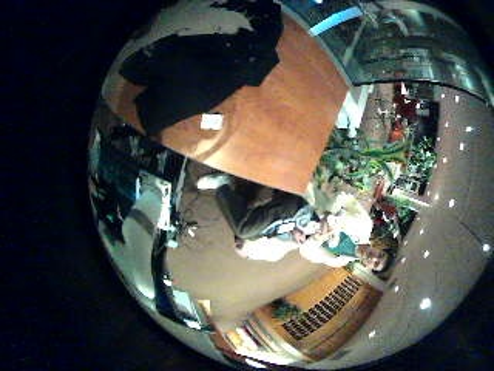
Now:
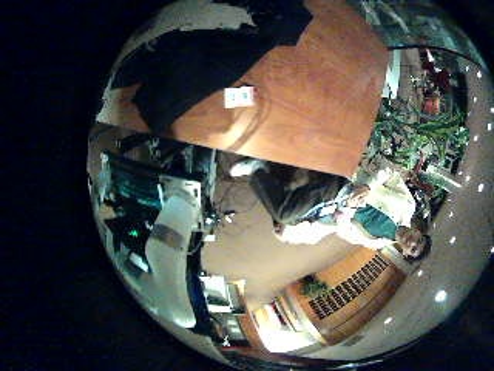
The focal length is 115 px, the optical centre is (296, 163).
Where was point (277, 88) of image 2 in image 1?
[240, 118]
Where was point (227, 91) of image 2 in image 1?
[204, 116]
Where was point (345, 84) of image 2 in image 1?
[297, 118]
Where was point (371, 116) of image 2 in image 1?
[320, 145]
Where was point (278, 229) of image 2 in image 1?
[238, 244]
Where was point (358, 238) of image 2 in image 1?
[319, 256]
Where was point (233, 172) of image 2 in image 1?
[200, 184]
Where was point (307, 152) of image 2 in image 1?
[260, 169]
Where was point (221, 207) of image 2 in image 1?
[184, 218]
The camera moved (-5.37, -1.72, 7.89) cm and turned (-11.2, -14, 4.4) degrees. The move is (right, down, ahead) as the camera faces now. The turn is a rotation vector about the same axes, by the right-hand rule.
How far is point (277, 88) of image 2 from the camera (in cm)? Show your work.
In image 1: (240, 118)
Lens distortion: too large to triangulate
Estimated depth ≈ 20.3 cm
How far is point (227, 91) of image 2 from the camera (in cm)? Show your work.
In image 1: (204, 116)
Lens distortion: too large to triangulate
Estimated depth ≈ 16.7 cm
